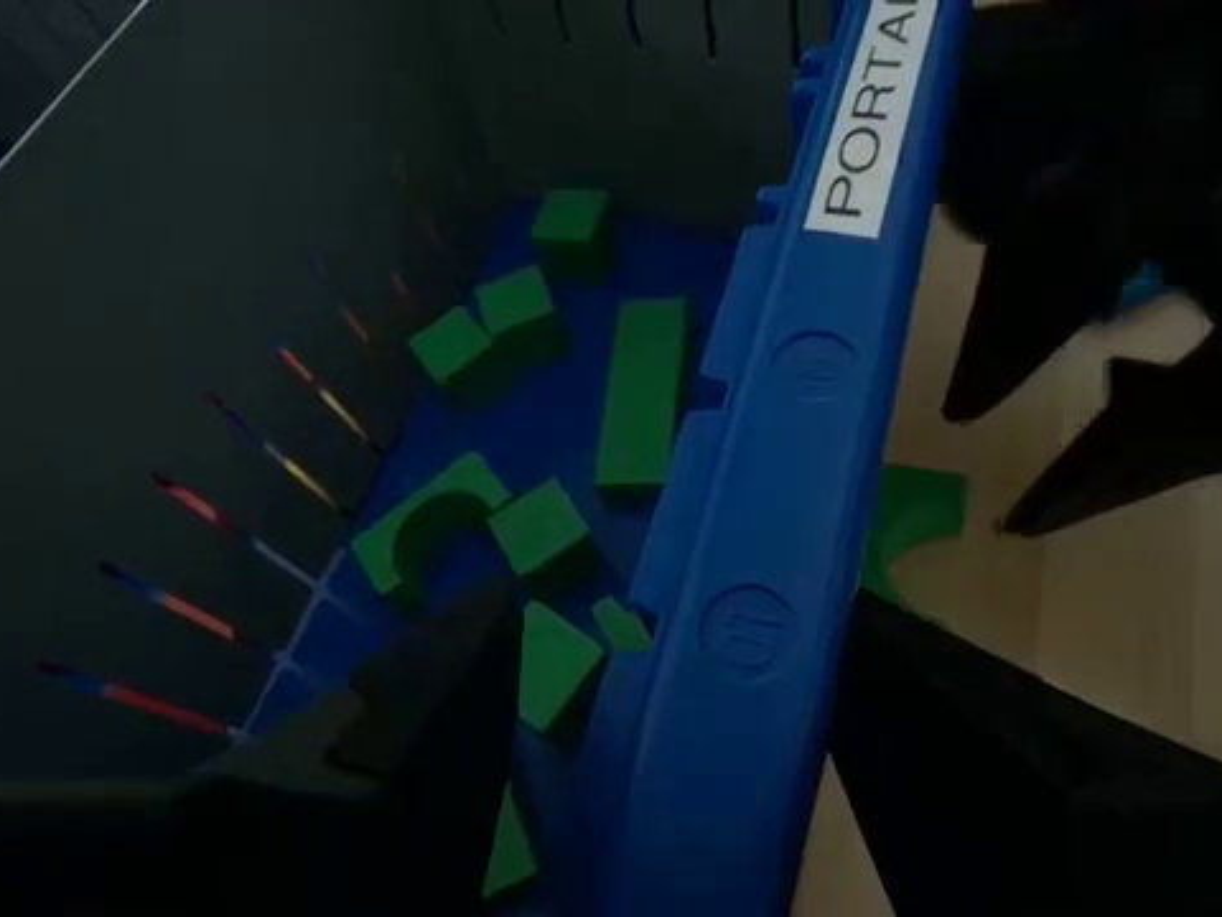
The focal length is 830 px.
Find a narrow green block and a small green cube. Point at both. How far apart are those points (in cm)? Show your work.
Narrow green block: pixel (653, 322), depth ≈ 30.0 cm
Small green cube: pixel (574, 230), depth ≈ 31.9 cm
Difference across the image ≈ 4.9 cm
Depth difference = 31.9 - 30.0 = 1.9 cm
Total distance = sqrt(difference across the image^2 + depth difference^2) = sqrt(4.9^2 + 1.9^2) = 5.3 cm
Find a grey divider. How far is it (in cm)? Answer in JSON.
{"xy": [103, 296], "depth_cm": 21.0}
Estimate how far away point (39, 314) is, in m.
0.196
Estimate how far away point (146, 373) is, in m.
0.225
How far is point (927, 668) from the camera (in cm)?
7.7
